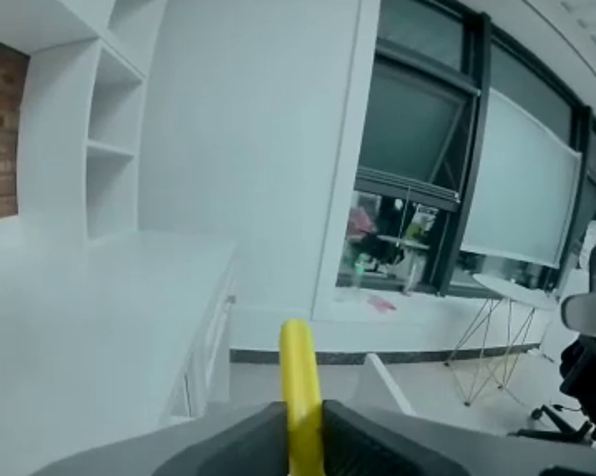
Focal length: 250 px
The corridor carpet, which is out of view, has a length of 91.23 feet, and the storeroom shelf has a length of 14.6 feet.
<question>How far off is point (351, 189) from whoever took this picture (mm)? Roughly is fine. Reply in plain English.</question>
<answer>I'd estimate 1168 mm.</answer>
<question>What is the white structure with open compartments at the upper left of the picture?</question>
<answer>A shelving unit</answer>
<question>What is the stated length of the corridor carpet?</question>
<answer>91.23 feet</answer>
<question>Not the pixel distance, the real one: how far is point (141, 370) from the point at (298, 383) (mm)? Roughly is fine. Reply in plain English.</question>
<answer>Around 162 mm, point to point.</answer>
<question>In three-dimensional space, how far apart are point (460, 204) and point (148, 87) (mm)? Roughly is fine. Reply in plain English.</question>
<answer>Close to 1859 mm.</answer>
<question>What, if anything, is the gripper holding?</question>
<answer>A yellow rod-like object with a rounded end</answer>
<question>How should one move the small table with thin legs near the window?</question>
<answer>Lift it gently, keeping it level</answer>
